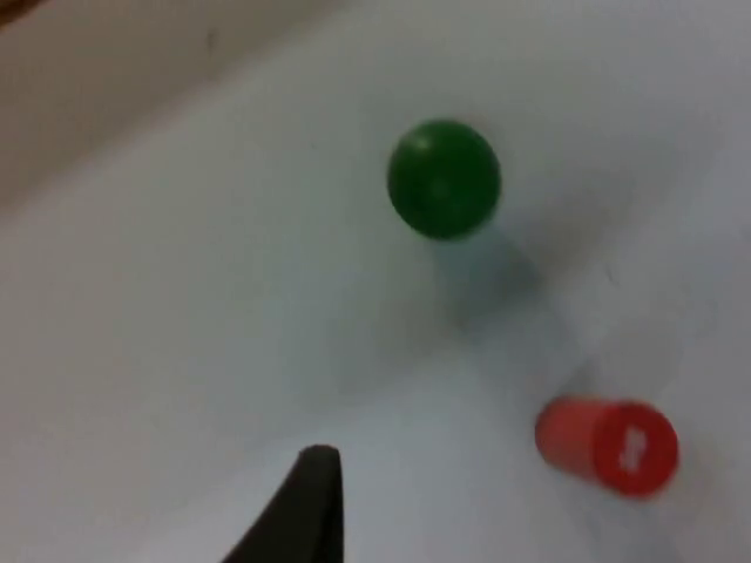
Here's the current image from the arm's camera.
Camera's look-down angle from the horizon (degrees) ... 79
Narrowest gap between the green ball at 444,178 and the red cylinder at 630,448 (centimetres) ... 7
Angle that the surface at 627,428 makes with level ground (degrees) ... 1
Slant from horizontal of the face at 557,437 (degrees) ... 90
